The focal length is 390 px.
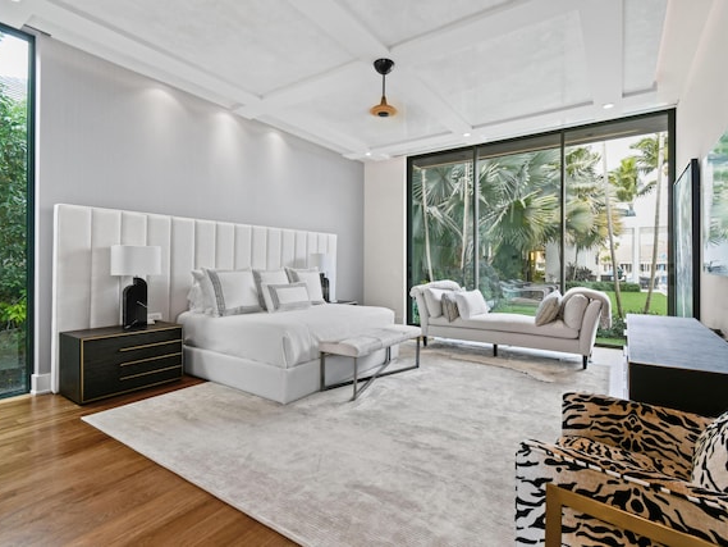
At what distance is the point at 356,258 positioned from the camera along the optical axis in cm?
685

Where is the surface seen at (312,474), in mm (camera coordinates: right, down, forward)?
(-261, 1035, 2000)

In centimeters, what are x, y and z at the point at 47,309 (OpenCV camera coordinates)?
(-265, 30, 336)

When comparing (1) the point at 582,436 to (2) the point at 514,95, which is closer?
(1) the point at 582,436

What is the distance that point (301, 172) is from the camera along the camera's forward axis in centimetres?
576

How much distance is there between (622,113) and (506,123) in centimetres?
133

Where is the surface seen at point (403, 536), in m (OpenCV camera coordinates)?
(0.16, 1.05, 1.54)

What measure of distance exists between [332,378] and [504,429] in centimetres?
151

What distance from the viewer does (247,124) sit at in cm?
501

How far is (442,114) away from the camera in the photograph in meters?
4.66

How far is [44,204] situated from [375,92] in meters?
3.26

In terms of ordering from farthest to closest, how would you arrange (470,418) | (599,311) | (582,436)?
(599,311)
(470,418)
(582,436)

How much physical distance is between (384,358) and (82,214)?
3.03 m

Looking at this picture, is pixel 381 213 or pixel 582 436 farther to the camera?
pixel 381 213

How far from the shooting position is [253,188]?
5.09 metres

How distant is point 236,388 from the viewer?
3.36 metres

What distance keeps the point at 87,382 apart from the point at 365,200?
4992 millimetres

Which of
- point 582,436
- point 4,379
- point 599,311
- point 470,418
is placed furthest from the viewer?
point 599,311

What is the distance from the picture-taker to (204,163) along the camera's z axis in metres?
4.53

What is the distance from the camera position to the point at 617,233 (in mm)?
4856

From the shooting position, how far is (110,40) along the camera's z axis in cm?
328

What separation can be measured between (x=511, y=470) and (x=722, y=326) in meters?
1.95

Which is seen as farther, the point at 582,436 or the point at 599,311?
the point at 599,311
